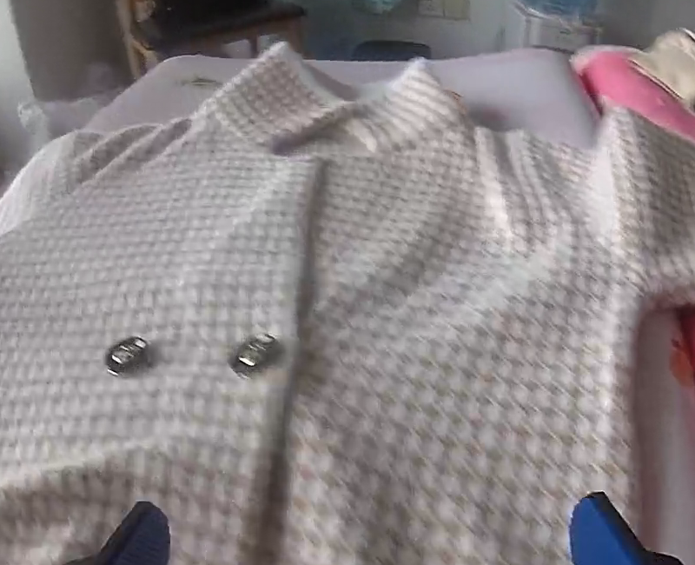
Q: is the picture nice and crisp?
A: no, it's fairly soft and blurry
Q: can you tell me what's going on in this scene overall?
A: a light checked garment with a collar and shiny metallic buttons is spread out on a pale surface. two blue gripper tips poke in at the bottom corners, and there's something pink over on the right. behind it is a slightly cluttered room with some furniture.
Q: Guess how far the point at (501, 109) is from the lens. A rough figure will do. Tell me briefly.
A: I'd say 54 cm.
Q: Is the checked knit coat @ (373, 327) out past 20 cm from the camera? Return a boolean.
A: True
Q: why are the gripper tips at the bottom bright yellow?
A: they're not yellow, they're blue
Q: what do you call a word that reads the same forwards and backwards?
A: it's called a palindrome, like 'level'.
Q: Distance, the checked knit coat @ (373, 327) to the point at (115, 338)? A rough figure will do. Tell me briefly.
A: 15 cm
